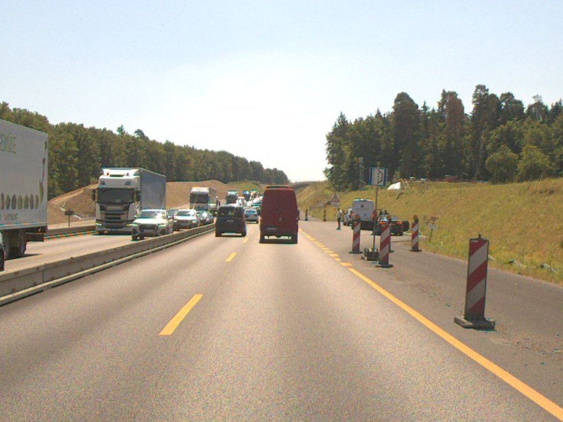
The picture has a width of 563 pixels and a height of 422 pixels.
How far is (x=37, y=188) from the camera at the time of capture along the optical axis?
3179 centimetres

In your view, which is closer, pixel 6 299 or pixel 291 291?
pixel 6 299

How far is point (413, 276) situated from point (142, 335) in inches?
496

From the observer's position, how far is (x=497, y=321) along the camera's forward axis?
13.2 metres

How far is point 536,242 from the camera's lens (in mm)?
36944

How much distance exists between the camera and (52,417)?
710 cm

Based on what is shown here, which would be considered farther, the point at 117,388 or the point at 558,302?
the point at 558,302

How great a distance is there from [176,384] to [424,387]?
7.40ft

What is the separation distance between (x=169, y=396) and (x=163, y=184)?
65526mm

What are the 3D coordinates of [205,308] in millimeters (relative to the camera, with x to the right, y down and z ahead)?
(-1242, 1517, 15256)

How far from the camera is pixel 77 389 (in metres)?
8.26

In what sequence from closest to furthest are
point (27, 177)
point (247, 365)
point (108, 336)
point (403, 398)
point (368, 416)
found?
point (368, 416), point (403, 398), point (247, 365), point (108, 336), point (27, 177)

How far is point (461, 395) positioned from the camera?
811cm

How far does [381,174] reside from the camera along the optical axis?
31340 mm

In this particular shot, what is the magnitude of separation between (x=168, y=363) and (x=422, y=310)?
6.40 meters

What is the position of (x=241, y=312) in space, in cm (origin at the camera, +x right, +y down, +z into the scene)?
(-63, 153, 1485)

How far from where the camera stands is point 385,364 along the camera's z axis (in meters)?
9.75

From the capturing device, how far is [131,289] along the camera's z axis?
1879 cm

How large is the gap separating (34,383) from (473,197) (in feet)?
199

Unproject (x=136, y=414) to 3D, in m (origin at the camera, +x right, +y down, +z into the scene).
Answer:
(-1.12, 1.50, 7.24)

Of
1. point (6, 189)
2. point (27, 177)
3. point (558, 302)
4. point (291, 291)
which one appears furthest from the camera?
point (27, 177)

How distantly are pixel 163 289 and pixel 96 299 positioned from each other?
2.54m

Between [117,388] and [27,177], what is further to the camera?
[27,177]
